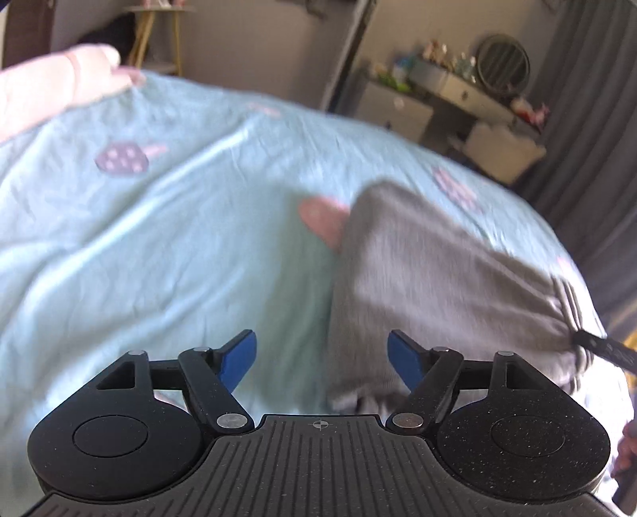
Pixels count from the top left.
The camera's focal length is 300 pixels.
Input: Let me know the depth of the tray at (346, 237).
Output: not in the image
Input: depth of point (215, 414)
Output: 6.2 cm
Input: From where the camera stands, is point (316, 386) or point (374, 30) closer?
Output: point (316, 386)
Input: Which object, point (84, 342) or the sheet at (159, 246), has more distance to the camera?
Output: the sheet at (159, 246)
